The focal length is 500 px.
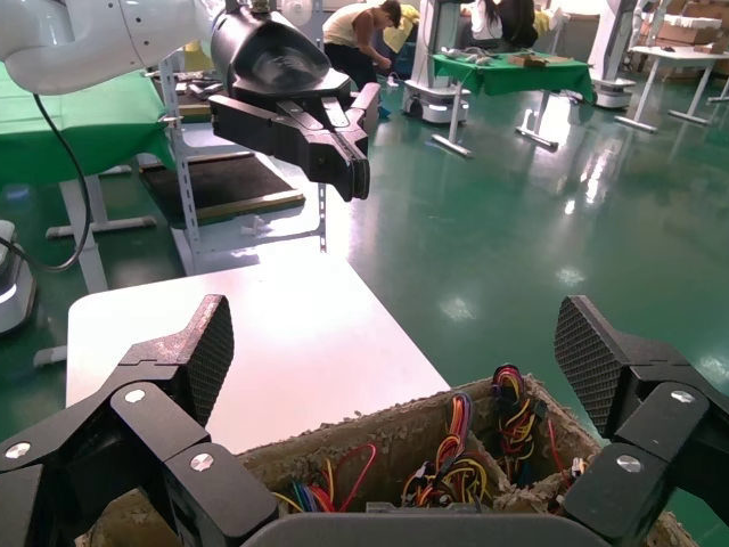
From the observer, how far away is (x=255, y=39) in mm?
351

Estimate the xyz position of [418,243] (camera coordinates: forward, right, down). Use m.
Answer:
(2.516, 0.272, -0.151)

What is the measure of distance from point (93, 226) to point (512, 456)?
239.2 cm

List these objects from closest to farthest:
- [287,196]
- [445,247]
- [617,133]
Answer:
[287,196] → [445,247] → [617,133]

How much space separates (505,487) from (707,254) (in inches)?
105.25

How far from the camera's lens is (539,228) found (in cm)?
266.6

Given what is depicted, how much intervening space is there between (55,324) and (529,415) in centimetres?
185.0

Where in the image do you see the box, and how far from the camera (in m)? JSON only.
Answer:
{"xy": [365, 433], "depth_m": 0.411}

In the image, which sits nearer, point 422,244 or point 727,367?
point 727,367

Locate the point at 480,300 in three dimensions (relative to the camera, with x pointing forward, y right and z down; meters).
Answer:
(2.102, 0.488, 0.114)

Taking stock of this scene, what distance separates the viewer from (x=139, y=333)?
0.869 m

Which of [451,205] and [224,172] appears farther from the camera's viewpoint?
[451,205]

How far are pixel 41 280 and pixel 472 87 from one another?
2.677 metres

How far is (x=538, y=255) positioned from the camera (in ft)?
7.944

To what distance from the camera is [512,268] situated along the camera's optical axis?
7.622ft

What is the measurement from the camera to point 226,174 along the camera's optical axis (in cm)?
189.4

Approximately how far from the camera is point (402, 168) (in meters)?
3.375

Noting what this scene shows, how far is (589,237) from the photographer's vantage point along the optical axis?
2.588 metres
